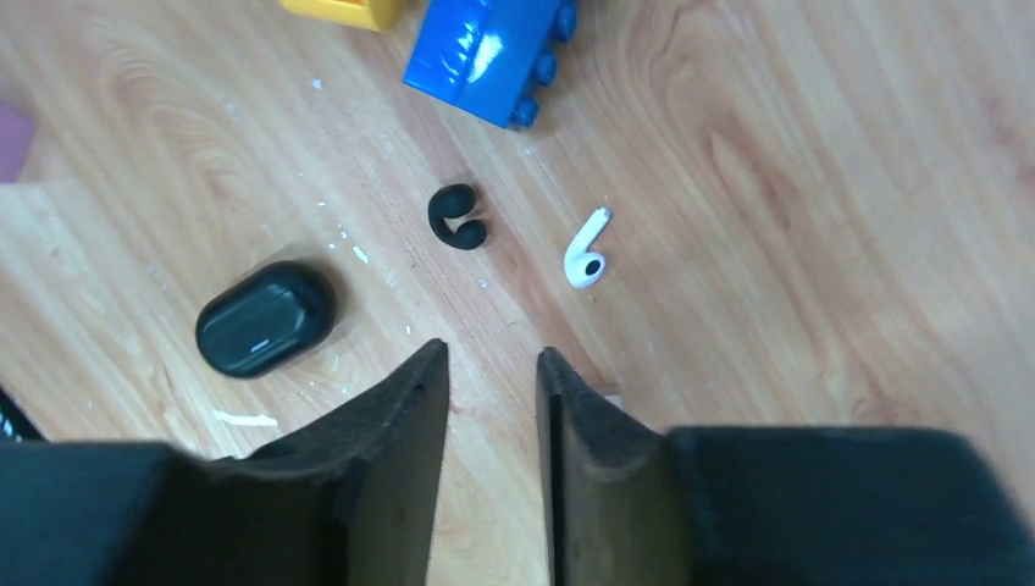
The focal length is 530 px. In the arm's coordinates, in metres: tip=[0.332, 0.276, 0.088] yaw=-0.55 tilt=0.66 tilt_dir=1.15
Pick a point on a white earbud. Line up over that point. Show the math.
White earbud: at (584, 263)
Where the gripper would land: (517, 293)
Gap right in the picture ~ 0.028 m
Gap up in the picture ~ 0.014 m
Picture right, in the arm's axes = (cos(yaw), sin(yaw)) = (cos(-0.55), sin(-0.55)) = (0.853, -0.523)
Picture up, in the arm's axes = (-sin(yaw), cos(yaw)) = (0.523, 0.853)
Move = gap right * picture right + gap up * picture up = 0.028 * (0.853, -0.523) + 0.014 * (0.523, 0.853) = (0.031, -0.003) m
Target = tip + move = (0.332, 0.276) + (0.031, -0.003) = (0.363, 0.273) m
Length of the move = sqrt(0.031**2 + (-0.003)**2) = 0.031 m
Lined up before the move (within 0.02 m)? 0.031 >= 0.02, so no
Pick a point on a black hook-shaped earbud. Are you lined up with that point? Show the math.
Black hook-shaped earbud: at (450, 204)
Where the gripper would land: (517, 293)
Gap right in the picture ~ -0.024 m
Gap up in the picture ~ 0.038 m
Picture right, in the arm's axes = (cos(yaw), sin(yaw)) = (cos(-0.55), sin(-0.55)) = (0.853, -0.523)
Picture up, in the arm's axes = (-sin(yaw), cos(yaw)) = (0.523, 0.853)
Move = gap right * picture right + gap up * picture up = -0.024 * (0.853, -0.523) + 0.038 * (0.523, 0.853) = (-0.001, 0.045) m
Target = tip + move = (0.332, 0.276) + (-0.001, 0.045) = (0.331, 0.321) m
Length of the move = sqrt((-0.001)**2 + 0.045**2) = 0.045 m
Lined up (within 0.02 m)? 0.045 >= 0.02, so no
